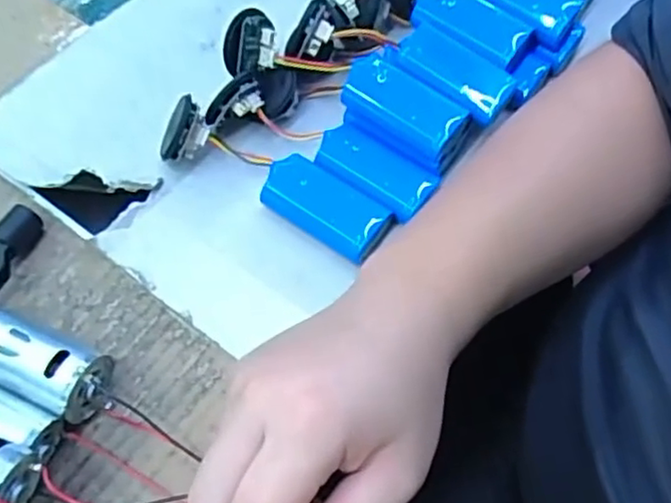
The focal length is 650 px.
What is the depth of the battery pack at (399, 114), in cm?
36.9
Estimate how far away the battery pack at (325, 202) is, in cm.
35.7
